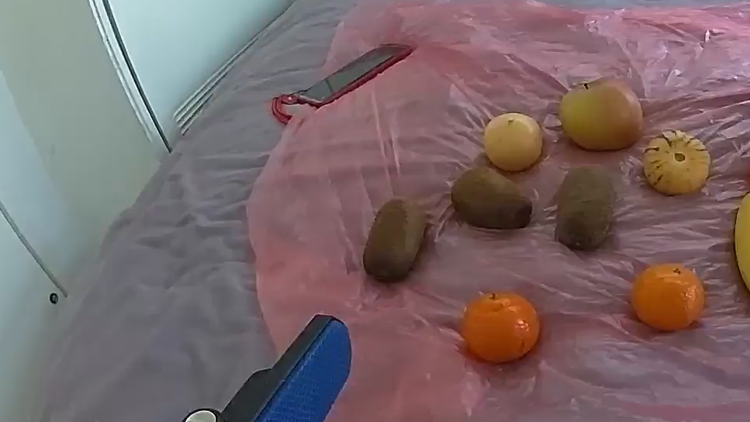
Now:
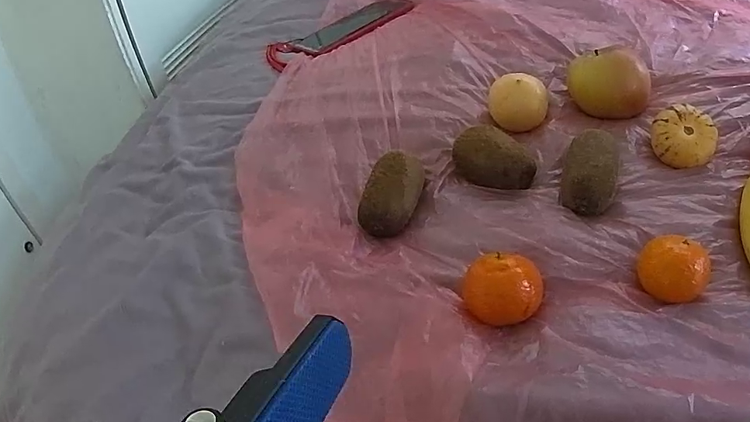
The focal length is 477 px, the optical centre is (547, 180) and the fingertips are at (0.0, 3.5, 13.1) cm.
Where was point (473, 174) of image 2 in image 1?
[471, 216]
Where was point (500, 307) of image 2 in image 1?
[496, 345]
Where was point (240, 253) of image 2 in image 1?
[254, 302]
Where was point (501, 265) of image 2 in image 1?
[495, 305]
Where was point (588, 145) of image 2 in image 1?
[580, 180]
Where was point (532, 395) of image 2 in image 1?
out of view
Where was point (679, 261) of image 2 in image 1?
[670, 289]
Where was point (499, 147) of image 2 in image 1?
[493, 188]
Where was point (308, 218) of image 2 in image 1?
[316, 266]
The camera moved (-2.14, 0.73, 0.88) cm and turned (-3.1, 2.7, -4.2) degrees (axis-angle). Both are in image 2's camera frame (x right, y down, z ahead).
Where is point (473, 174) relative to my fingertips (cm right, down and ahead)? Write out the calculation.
Match in image 1: (471, 216)
Lens distortion: small
Corrected for the turn = (471, 216) rotated by (3.1, -2.7, 4.2) degrees = (446, 184)
Shift in x = 446 − 473 = -27 px
Pixels from centre = 446 − 547 = -101 px
Depth = (focal length × move right − pixels from centre × move ahead) ÷ shift = (477 × (-2.14) − (-101) × 0.88) ÷ (-27) = (-1020.78 − (-88.88)) ÷ (-27) = -931.9 ÷ (-27) = 34.5 cm
Right of the camera = (x − centre x) × depth ÷ focal length = (473 − 547) × 34.5 ÷ 477 = -5.4 cm
Down from the camera = (y − centre y) × depth ÷ focal length = (174 − 180) × 34.5 ÷ 477 = -0.4 cm
From the fingertips = (right, down, depth) − fingertips = (-5.4, -0.4, 34.5) − (0.0, 3.5, 13.1) = (-5.4, -3.9, 21.4) cm
Would the fingertips close on that exact spot? no
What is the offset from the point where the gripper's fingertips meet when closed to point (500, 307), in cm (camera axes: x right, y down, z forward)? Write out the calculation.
Match in image 1: (496, 345)
Lens distortion: small
Corrected for the turn = (496, 345) rotated by (3.1, -2.7, 4.2) degrees = (463, 313)
Shift in x = 463 − 500 = -37 px
Pixels from centre = 463 − 547 = -84 px
Depth = (focal length × move right − pixels from centre × move ahead) ÷ shift = (477 × (-2.14) − (-84) × 0.88) ÷ (-37) = (-1020.78 − (-73.92)) ÷ (-37) = -946.86 ÷ (-37) = 25.6 cm
Right of the camera ≈ -2.6 cm
Down from the camera ≈ 7.0 cm
From the fingertips = (right, down, depth) − fingertips = (-2.6, 7.0, 25.6) − (0.0, 3.5, 13.1) = (-2.6, 3.5, 12.5) cm
Would the fingertips close on that exact spot? no
